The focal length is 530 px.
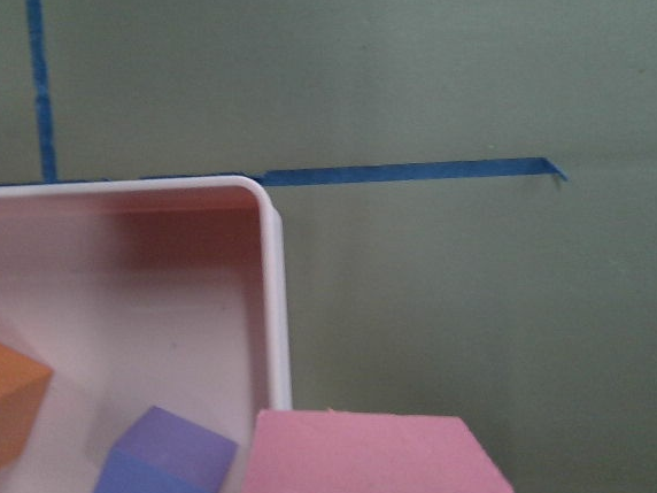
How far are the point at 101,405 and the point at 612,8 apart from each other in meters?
0.397

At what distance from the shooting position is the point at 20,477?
34.5 centimetres

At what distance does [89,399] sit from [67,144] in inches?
6.47

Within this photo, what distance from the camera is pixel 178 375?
1.104 ft

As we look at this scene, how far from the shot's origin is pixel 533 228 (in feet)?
1.064

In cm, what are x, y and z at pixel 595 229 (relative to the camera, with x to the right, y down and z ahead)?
(16.0, -1.0, 32.3)

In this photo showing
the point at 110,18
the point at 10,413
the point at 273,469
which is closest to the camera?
the point at 273,469

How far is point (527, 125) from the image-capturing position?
321mm

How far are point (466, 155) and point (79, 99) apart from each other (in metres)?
0.243

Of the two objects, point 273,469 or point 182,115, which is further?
point 182,115

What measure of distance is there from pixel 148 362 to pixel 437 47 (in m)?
0.265

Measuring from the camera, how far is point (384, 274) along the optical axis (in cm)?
33.0

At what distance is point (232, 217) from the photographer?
12.98 inches

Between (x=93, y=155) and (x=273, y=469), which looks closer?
(x=273, y=469)

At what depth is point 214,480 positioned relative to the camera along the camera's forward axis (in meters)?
0.289

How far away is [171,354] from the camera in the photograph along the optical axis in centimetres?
33.6

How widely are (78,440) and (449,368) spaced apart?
0.244 m

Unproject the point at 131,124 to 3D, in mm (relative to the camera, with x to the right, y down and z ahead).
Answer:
(-124, -76, 331)

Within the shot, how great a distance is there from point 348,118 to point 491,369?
0.177 metres

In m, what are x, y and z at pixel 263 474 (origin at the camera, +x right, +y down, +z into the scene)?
(-0.014, 0.050, 0.116)

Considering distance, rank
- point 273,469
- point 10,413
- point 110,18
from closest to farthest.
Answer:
point 273,469, point 10,413, point 110,18

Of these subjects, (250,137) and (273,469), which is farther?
(250,137)

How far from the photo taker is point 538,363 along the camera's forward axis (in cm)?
32.9
